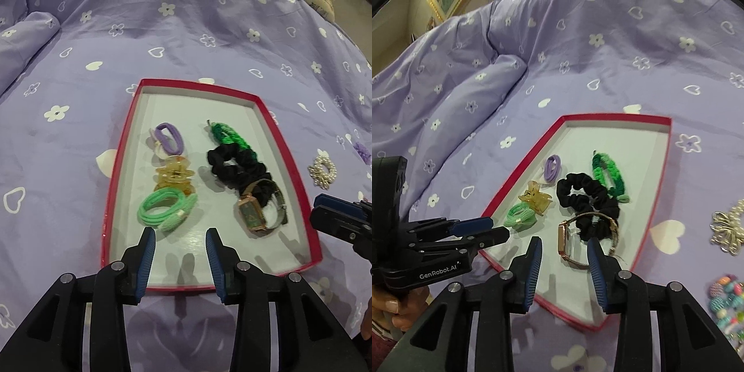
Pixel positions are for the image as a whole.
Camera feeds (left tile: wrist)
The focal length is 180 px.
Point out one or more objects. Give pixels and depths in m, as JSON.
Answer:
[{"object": "red-rimmed tray", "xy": [114, 183], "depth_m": 0.151}]

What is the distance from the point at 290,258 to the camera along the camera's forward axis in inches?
6.31

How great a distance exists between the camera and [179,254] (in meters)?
0.150

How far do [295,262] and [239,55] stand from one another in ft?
1.527

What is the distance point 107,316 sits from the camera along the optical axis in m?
0.046

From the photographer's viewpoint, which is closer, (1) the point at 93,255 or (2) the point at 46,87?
(1) the point at 93,255

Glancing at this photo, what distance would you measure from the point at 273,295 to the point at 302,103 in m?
0.462

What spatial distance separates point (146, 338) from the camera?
0.331ft

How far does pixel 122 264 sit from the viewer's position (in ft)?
0.250

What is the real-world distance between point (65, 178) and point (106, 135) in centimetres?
7.6

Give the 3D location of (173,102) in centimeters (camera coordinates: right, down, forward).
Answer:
(-1.9, -13.3, 25.9)

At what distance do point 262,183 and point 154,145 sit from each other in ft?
0.436

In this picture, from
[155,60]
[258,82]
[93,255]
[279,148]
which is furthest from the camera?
[258,82]

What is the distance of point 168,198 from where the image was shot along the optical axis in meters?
0.172

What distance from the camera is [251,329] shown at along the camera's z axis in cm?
4.2

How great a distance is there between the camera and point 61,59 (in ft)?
0.867

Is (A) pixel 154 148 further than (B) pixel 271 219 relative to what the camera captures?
Yes

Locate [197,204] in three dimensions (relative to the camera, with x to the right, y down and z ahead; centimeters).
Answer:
(1.2, 1.9, 18.0)
